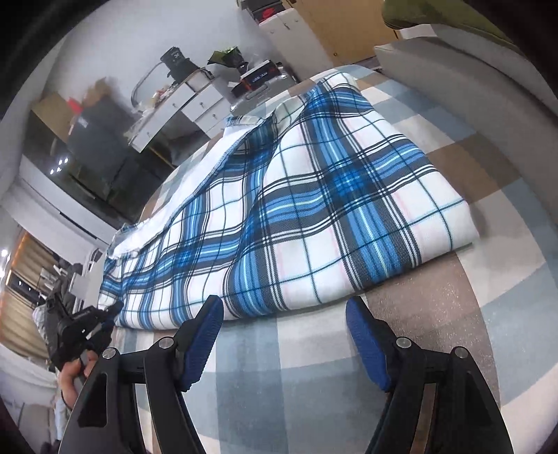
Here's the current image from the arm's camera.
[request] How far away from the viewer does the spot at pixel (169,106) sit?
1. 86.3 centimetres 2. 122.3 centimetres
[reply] 2
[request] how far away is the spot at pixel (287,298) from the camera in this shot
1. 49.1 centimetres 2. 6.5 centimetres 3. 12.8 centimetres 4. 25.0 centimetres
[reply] 3
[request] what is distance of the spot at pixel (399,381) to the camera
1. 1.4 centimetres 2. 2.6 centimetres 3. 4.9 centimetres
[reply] 3
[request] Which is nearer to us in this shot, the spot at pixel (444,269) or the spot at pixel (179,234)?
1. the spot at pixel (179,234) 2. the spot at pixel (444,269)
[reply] 2
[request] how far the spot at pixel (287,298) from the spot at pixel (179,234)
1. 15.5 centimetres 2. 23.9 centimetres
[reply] 1
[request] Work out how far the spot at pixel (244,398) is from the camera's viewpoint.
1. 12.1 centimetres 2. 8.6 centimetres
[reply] 1
